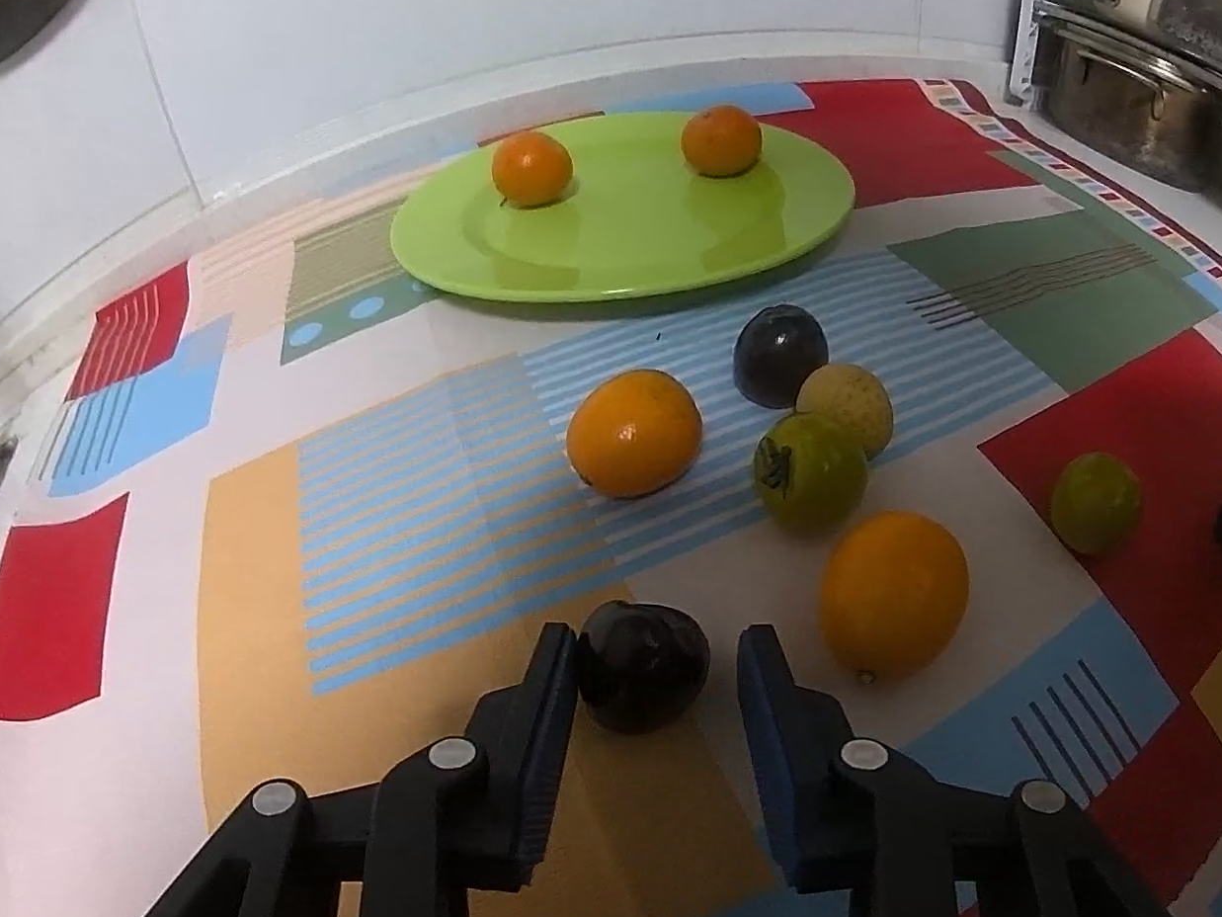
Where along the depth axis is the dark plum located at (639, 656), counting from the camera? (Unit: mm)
107 mm

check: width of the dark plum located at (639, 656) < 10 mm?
no

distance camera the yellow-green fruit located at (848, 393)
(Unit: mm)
153 mm

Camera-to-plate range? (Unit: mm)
258 mm

